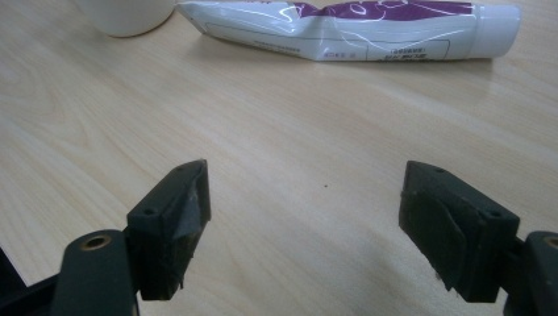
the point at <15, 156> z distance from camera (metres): 0.178
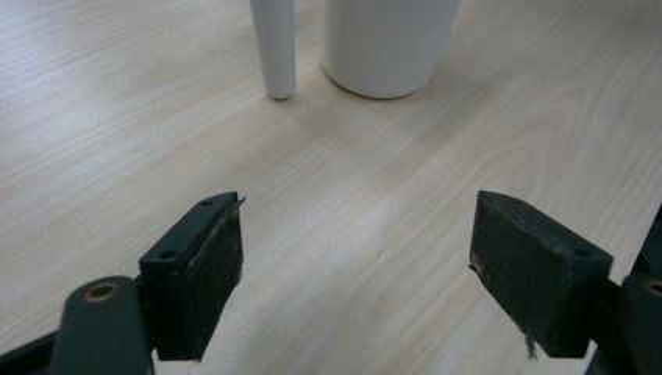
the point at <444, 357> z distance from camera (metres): 0.122
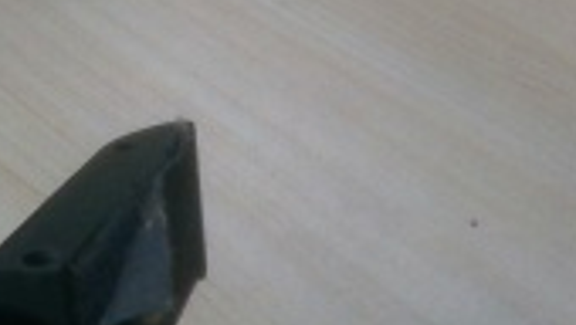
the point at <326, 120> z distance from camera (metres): 0.165
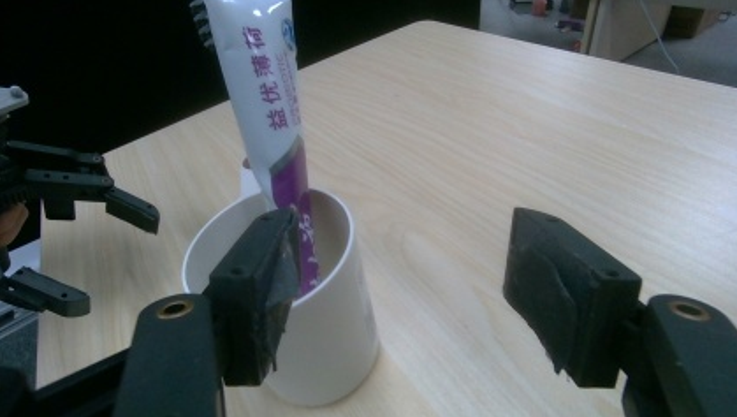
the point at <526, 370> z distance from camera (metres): 0.204
